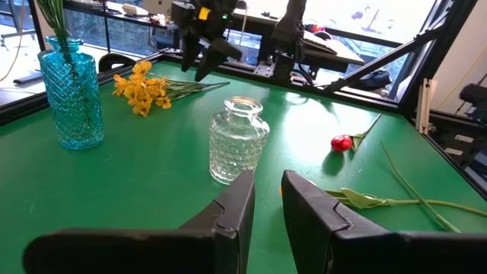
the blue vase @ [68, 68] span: 0.131 meters.
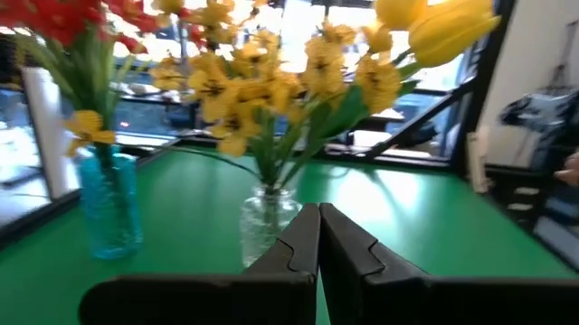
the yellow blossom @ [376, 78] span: 0.035 meters.
